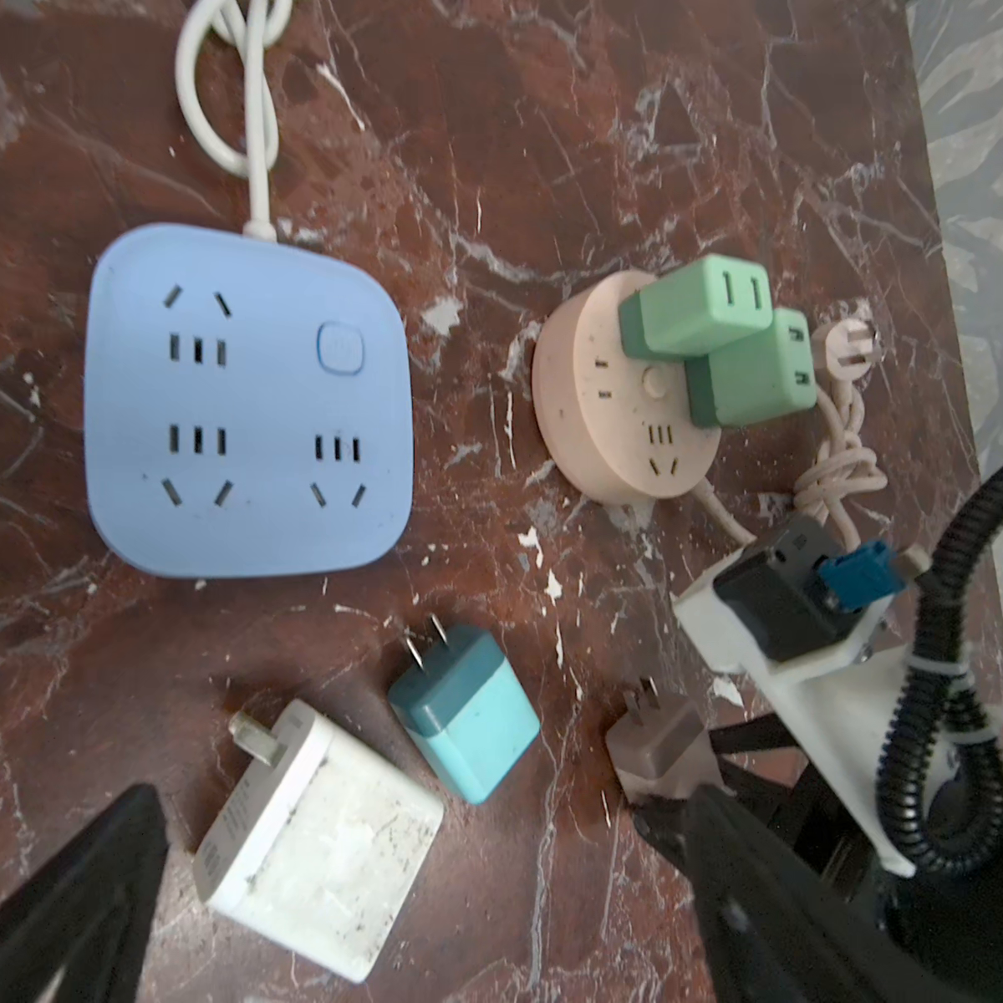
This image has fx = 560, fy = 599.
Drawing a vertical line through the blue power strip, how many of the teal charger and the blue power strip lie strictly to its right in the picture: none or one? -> one
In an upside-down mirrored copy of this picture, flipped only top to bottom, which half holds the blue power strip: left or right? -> left
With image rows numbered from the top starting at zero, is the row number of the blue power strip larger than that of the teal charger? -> no
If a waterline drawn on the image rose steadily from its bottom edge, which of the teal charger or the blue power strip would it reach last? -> the blue power strip
